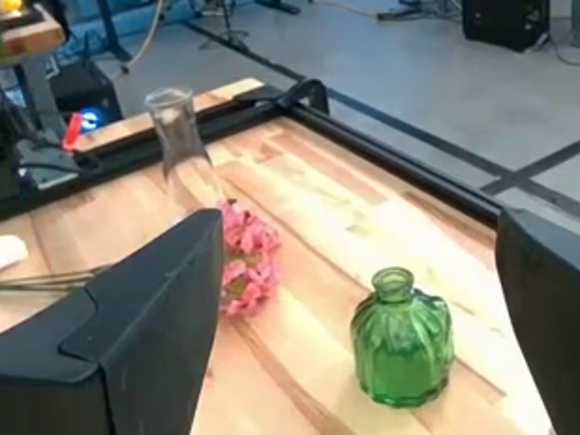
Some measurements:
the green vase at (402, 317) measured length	9cm
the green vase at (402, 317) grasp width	6cm
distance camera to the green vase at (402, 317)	38cm
